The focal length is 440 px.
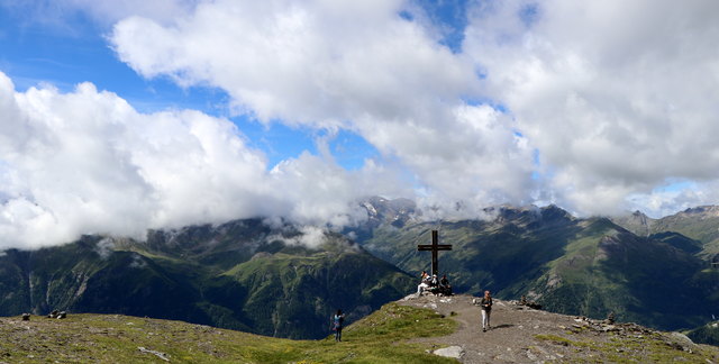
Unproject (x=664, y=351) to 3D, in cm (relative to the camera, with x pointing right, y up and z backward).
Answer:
(2678, -1484, -3869)

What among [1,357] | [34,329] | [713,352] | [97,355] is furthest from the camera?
[713,352]

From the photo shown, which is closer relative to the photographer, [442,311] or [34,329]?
[34,329]

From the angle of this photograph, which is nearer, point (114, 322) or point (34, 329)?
point (34, 329)

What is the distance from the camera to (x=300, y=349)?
148ft

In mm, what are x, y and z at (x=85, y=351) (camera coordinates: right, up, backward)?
(-19982, -12350, -32188)

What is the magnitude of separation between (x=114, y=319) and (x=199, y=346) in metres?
22.5

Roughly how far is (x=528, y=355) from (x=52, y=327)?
4213 centimetres

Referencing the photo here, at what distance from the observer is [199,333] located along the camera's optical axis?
51.4 meters

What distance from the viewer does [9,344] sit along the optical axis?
30.0m

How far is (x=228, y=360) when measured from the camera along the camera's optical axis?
129 ft

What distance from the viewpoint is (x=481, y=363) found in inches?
1347

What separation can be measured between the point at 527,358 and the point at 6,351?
3709 centimetres

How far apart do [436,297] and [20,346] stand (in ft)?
150

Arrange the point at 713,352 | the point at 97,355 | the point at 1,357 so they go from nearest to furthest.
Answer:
1. the point at 1,357
2. the point at 97,355
3. the point at 713,352

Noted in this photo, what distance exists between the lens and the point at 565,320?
49156mm

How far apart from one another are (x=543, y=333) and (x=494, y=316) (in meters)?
7.93

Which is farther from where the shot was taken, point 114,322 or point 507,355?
point 114,322

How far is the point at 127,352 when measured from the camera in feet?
112

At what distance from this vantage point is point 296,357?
136 feet

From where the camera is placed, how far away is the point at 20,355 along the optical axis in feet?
91.7

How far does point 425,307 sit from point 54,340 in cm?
3877

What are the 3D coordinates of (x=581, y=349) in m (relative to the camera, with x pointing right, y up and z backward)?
(19.12, -14.47, -37.97)
